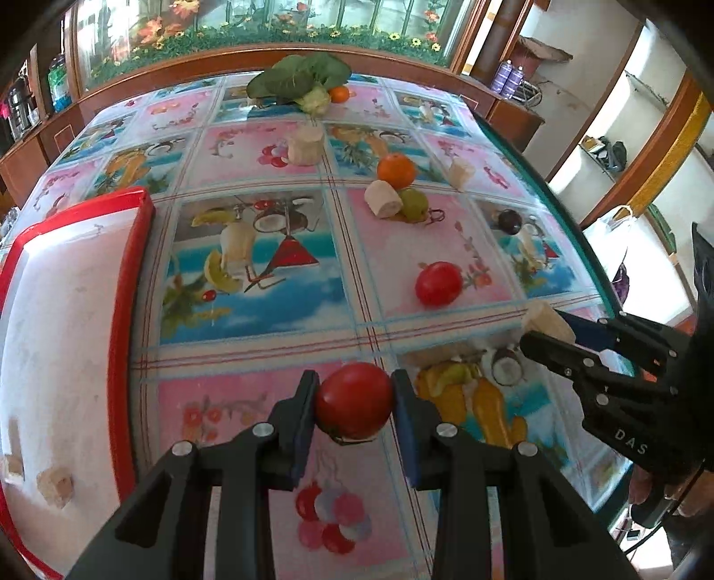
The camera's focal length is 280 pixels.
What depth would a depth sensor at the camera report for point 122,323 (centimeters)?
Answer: 11.2 cm
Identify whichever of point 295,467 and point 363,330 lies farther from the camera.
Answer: point 363,330
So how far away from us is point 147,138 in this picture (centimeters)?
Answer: 22.9 cm
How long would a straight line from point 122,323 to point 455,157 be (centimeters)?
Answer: 39.4 cm
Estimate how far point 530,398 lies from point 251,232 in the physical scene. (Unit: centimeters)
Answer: 24.0 cm
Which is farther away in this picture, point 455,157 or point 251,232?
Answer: point 455,157
